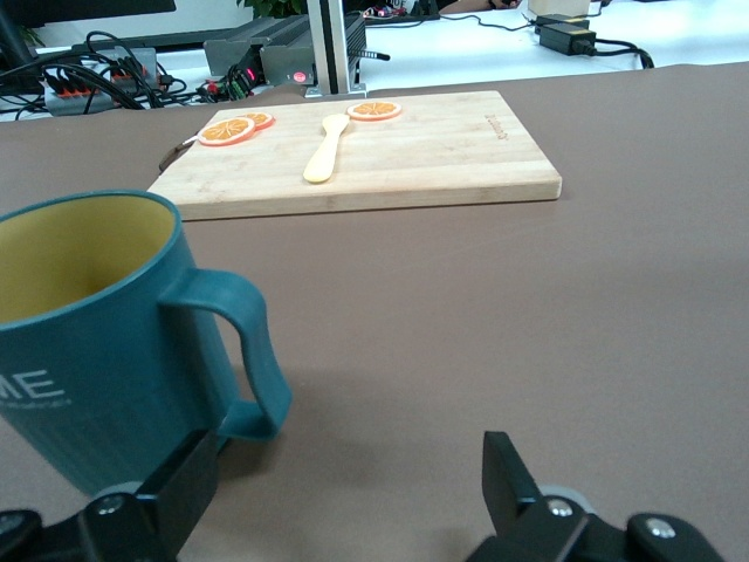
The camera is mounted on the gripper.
TCP correction for the rectangular bamboo cutting board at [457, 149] - Right 8 cm, up 16 cm
TCP correction for the teal cup - Left 7 cm, up 4 cm
gripper advance to level with the rectangular bamboo cutting board - 24 cm
the teal cup depth from viewpoint - 14 cm
